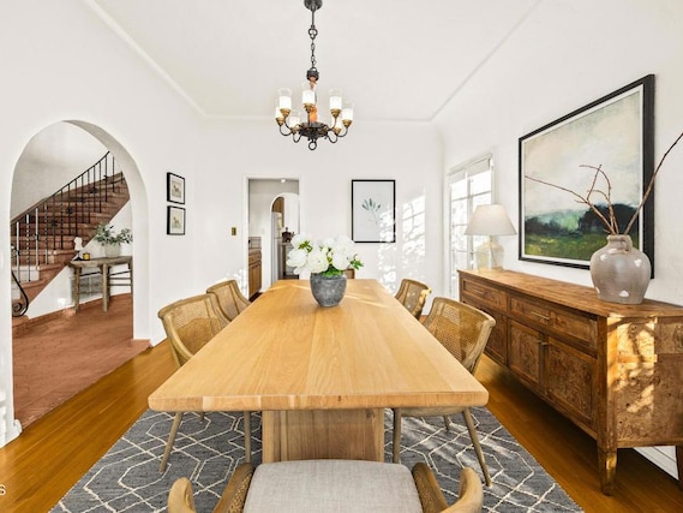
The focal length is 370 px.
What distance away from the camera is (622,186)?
2.18 meters

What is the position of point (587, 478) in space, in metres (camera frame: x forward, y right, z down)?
(1.85, 1.21, 1.09)

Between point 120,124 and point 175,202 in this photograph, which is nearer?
point 120,124

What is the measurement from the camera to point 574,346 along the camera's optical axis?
1898mm

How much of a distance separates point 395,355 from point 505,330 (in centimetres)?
163

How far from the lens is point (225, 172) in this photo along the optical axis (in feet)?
17.4

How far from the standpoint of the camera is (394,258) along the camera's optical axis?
5.47 m

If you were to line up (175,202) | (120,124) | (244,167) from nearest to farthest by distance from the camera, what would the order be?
1. (120,124)
2. (175,202)
3. (244,167)

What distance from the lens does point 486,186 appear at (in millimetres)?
4022

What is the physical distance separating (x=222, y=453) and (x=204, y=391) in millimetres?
1353

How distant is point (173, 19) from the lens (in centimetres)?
289

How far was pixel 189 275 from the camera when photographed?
16.2ft

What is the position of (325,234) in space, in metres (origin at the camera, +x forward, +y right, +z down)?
(5.42, -0.23, -0.31)

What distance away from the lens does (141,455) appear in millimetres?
2020

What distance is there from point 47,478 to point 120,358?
1.82 m

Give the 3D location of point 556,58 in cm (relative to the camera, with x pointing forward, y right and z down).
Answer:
(276, 157, -145)

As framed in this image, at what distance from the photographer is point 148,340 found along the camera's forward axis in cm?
385

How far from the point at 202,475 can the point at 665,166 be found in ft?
9.23

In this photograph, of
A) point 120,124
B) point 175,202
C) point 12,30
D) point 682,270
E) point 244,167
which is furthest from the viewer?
point 244,167

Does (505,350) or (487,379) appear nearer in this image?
(505,350)

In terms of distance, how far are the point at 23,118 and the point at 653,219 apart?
3627mm

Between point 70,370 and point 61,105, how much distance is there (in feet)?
7.13
